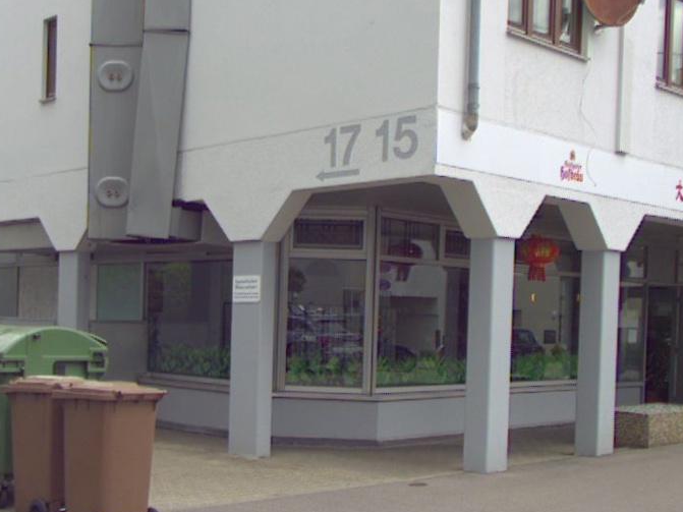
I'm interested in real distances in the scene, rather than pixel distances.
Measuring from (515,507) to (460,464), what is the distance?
7.82 feet

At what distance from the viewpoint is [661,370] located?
66.2ft

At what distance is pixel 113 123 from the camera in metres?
13.4

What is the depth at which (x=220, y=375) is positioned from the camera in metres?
14.3

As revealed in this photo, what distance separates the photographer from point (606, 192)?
12.7 m

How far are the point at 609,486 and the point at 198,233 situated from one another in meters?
5.73

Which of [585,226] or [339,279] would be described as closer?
[585,226]

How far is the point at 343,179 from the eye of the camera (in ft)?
36.3

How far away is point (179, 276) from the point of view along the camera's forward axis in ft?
58.2

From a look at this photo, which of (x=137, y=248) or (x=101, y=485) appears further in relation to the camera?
(x=137, y=248)

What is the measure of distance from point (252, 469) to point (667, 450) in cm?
549

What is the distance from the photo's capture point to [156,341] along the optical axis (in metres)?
17.3

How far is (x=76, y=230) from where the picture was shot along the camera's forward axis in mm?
14335

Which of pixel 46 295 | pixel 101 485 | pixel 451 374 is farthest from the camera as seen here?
pixel 46 295

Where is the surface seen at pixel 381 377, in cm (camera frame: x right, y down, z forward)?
(49, 157, 1380)

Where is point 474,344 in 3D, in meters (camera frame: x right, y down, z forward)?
(1.38, 0.93, 11.17)

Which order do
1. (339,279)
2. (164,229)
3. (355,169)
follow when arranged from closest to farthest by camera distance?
(355,169) → (164,229) → (339,279)

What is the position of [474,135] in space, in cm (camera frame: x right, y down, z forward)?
(130, -115, 1068)

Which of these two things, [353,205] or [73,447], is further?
[353,205]

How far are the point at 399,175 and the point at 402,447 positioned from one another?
143 inches

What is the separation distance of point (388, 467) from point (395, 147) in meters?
3.23

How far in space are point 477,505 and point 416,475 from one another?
1591mm

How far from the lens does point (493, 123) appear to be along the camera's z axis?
10.9 meters
